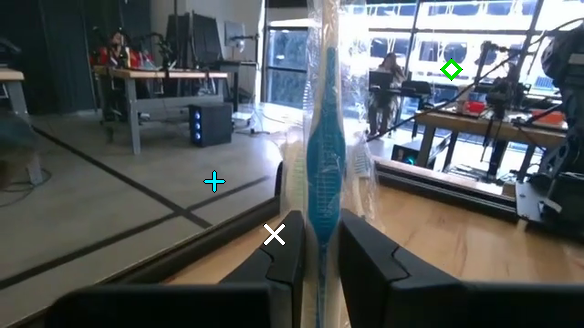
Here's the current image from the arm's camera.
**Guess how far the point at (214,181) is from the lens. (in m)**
~2.62 m.

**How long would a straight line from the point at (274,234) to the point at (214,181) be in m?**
~2.63 m.

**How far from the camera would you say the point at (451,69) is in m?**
~3.88 m.

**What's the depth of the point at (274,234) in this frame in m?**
~0.08 m.

